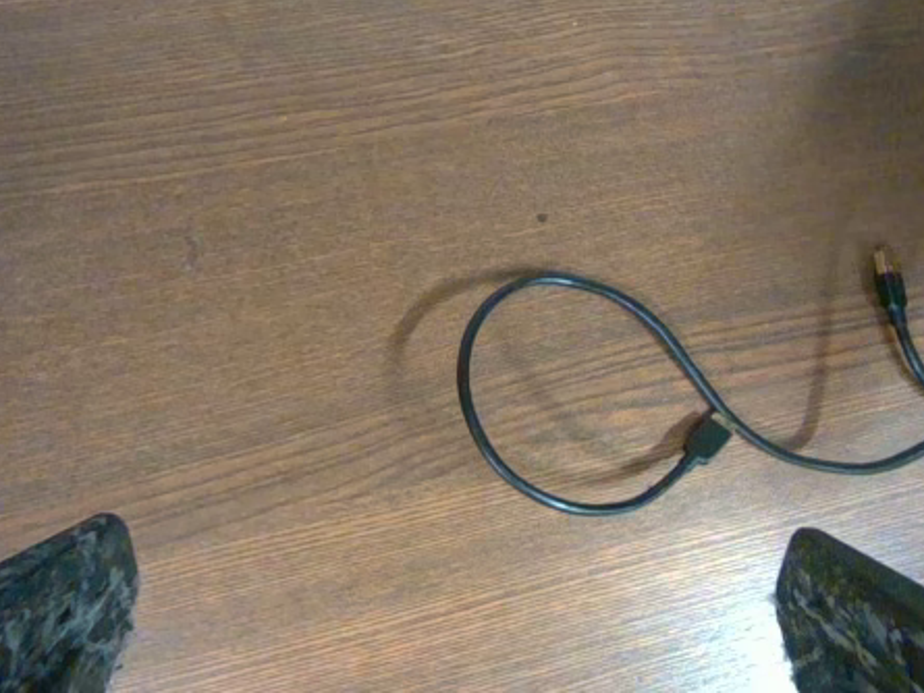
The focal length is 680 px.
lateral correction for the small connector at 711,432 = right
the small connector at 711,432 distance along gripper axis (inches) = 8.0
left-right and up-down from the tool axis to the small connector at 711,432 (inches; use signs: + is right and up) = 4.7, -4.9
